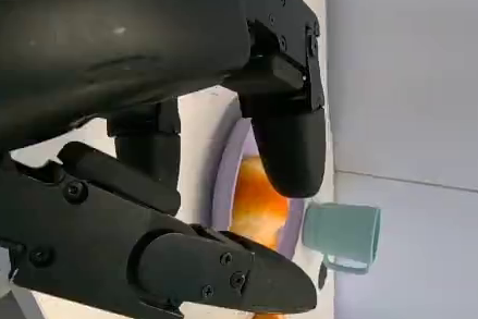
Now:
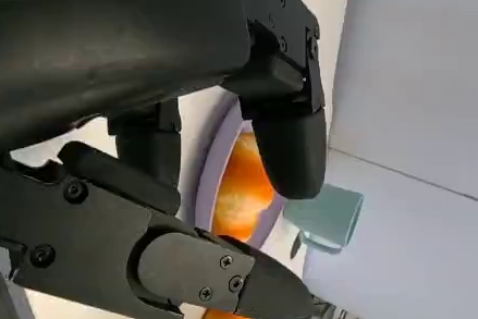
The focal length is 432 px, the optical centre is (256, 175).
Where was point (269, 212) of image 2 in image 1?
[287, 232]
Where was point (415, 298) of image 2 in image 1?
[455, 309]
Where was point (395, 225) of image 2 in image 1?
[419, 236]
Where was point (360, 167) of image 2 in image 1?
[371, 183]
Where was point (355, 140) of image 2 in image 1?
[361, 158]
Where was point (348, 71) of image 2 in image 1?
[341, 91]
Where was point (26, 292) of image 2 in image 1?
out of view
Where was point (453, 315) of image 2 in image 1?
out of view
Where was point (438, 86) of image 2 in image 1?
[430, 88]
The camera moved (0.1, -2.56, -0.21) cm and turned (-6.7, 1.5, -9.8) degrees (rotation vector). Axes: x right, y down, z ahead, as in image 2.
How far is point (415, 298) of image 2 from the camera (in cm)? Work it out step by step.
In image 1: (455, 309)
Lens distortion: small
With the camera's turn undone = (455, 309) rotated by (6.7, -1.5, 9.8) degrees = (415, 284)
Parallax in y = 284 - 298 = -14 px
Pixels from centre = 284 - 175 = 109 px
Depth = (focal length * move down - pixels from centre * move ahead) / parallax = (432 * (-2.56) - 109 * (-0.21)) / (-14) = (-1105.92 - (-22.89)) / (-14) = -1083.03 / (-14) = 77.4 cm
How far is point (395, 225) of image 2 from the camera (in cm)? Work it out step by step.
In image 1: (419, 236)
Lens distortion: small
With the camera's turn undone = (419, 236) rotated by (6.7, -1.5, 9.8) degrees = (396, 210)
Parallax in y = 210 - 225 = -15 px
Pixels from centre = 210 - 175 = 35 px
Depth = (focal length * move down - pixels from centre * move ahead) / parallax = (432 * (-2.56) - 35 * (-0.21)) / (-15) = (-1105.92 - (-7.35)) / (-15) = -1098.57 / (-15) = 73.2 cm
